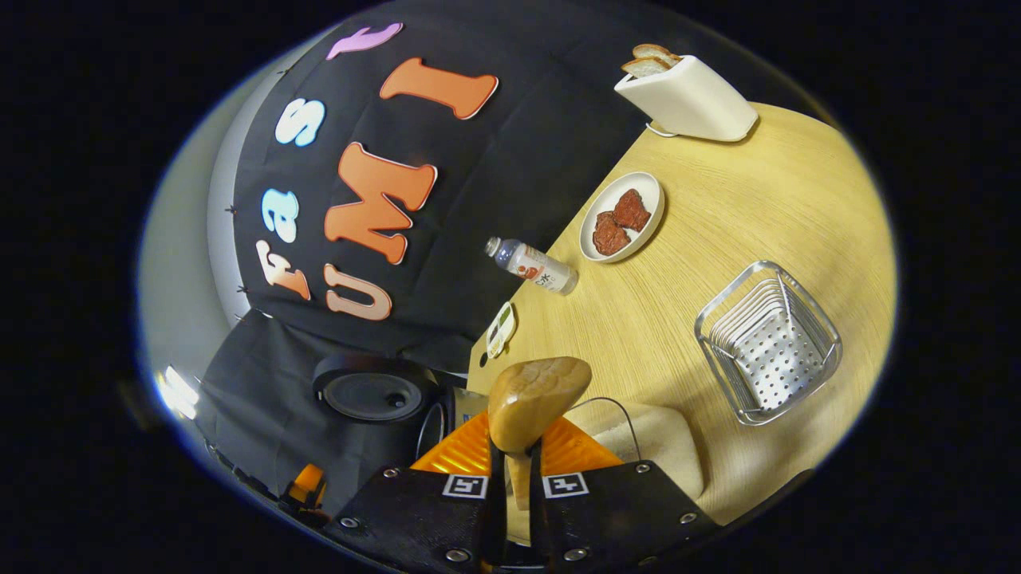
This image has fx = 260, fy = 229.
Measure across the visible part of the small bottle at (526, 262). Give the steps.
Actual size ≈ 19.3 cm
Edge pixels: (486, 242), (574, 286)
Size in pixels = √((574 − 486)² + (286 − 242)²) = 98 px
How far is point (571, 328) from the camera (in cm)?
45.3
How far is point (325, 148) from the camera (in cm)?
46.6
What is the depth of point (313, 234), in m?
0.65
